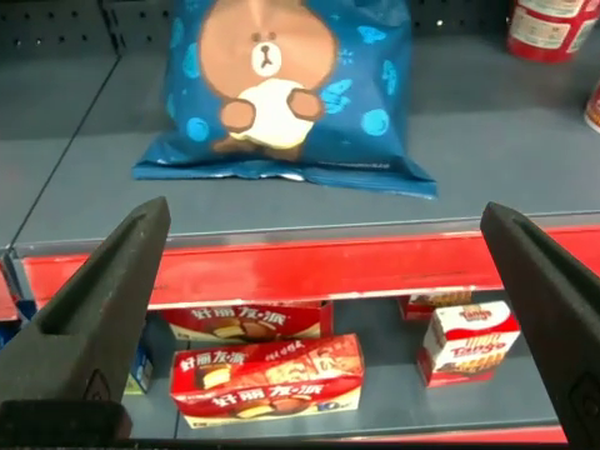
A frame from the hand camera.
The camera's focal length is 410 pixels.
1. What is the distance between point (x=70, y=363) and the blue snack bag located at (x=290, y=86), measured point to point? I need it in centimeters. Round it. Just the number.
23
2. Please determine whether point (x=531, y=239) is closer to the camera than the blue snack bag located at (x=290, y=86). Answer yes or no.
yes
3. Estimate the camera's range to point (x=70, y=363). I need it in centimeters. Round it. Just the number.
7
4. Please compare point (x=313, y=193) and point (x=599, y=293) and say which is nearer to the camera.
point (x=599, y=293)
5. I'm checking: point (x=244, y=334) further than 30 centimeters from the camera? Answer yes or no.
yes
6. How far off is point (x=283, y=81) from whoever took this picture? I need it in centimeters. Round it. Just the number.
27
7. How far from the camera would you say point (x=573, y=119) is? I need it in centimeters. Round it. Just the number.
33
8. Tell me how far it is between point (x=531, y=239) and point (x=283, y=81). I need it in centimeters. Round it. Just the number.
20
